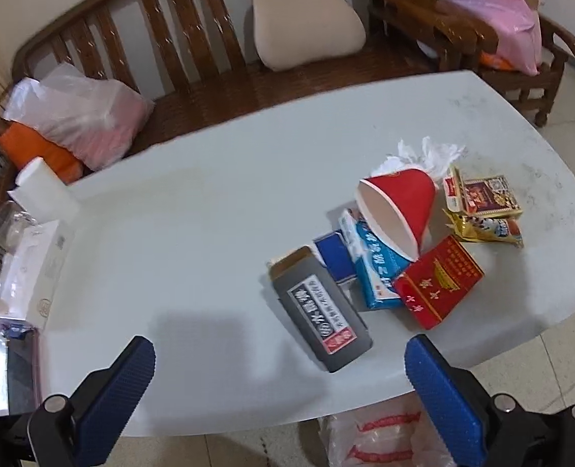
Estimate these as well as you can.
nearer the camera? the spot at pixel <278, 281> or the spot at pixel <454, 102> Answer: The closer one is the spot at pixel <278, 281>.
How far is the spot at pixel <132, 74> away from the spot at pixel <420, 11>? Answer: Somewhere around 115.9 centimetres.
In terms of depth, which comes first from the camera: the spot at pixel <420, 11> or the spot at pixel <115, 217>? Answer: Closer: the spot at pixel <115, 217>
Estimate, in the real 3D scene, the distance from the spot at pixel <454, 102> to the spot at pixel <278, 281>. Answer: 43.2 centimetres
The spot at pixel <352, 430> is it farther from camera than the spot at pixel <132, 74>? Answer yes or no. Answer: No.
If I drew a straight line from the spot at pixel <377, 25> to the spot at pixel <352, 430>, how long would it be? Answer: Around 148.4 centimetres, point to point.
